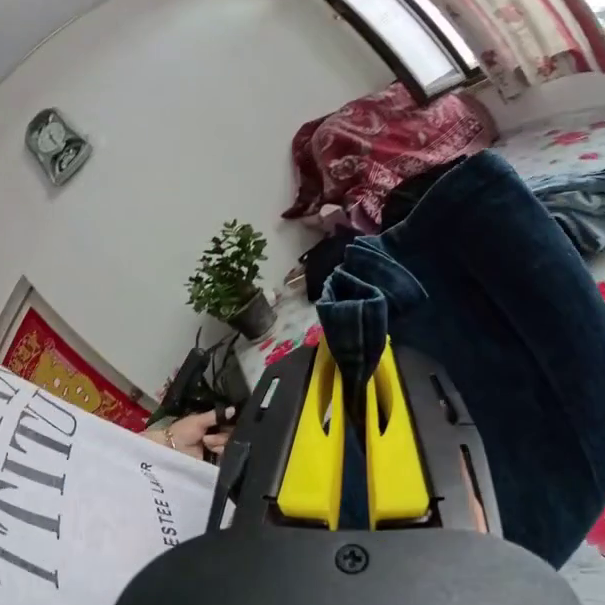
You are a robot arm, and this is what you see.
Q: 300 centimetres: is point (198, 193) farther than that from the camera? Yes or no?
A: no
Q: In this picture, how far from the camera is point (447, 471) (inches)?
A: 2.1 inches
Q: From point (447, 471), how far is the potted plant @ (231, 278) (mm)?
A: 1351 millimetres
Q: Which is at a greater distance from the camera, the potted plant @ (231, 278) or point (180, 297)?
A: point (180, 297)
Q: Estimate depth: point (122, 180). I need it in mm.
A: 1433 millimetres
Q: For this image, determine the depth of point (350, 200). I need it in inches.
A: 58.3 inches
